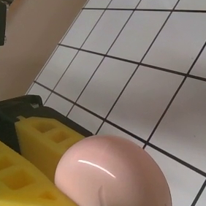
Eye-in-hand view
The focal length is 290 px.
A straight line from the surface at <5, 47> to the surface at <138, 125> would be 44.2 centimetres long.
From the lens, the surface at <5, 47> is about 70.1 centimetres away.
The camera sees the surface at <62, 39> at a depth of 69.3 centimetres.
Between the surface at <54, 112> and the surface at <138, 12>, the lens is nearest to the surface at <54, 112>.
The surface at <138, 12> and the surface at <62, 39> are 23.2 centimetres apart.
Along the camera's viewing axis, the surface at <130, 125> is 38.9 centimetres out.
